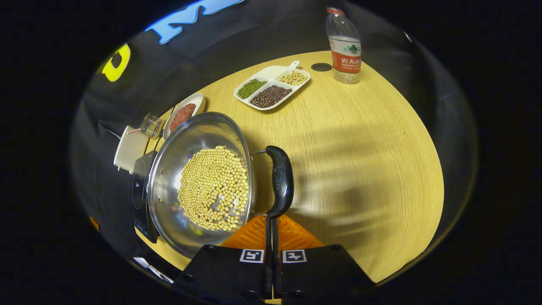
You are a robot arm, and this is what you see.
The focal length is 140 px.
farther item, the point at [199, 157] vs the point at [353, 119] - The point at [199, 157].
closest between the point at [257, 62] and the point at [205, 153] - The point at [205, 153].
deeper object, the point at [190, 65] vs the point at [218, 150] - The point at [190, 65].
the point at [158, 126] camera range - 0.442 metres.
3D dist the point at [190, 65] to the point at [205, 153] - 0.440 metres.
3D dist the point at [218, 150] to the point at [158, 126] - 0.479 metres.
